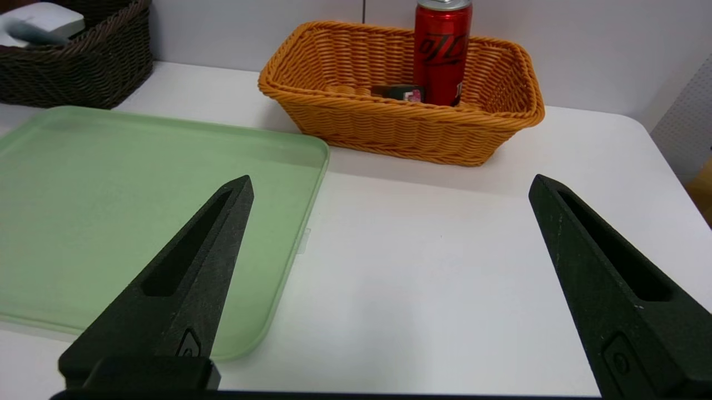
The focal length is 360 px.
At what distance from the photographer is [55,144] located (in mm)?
424

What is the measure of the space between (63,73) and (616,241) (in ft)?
1.765

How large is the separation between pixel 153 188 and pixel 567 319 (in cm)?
41.0

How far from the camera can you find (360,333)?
276 millimetres

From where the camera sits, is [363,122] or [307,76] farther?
[307,76]

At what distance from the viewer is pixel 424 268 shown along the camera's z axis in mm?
321

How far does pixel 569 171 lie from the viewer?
0.426 metres

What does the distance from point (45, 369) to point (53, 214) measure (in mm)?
163

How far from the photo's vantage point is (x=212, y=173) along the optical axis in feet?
1.302

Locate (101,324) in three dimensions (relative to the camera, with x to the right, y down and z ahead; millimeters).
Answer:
(-49, 23, 68)

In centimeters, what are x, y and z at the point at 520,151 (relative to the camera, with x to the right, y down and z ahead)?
(20.0, -6.7, 44.9)

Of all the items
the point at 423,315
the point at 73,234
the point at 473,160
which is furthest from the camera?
the point at 473,160

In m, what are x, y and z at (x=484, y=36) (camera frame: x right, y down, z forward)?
(0.164, -0.221, 0.472)

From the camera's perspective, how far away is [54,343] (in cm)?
26.4

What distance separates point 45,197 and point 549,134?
23.20 inches

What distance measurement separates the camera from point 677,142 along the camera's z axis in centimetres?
133.4

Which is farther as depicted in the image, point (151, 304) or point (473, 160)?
point (473, 160)

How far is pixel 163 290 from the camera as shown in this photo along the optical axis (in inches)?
3.25

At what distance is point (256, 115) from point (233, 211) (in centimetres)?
41.1

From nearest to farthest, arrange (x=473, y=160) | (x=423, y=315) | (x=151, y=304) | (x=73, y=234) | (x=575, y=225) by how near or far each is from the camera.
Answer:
(x=151, y=304), (x=575, y=225), (x=423, y=315), (x=73, y=234), (x=473, y=160)

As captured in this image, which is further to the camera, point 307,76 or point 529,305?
point 307,76

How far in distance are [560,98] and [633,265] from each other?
0.511 meters

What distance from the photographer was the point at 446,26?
346 millimetres
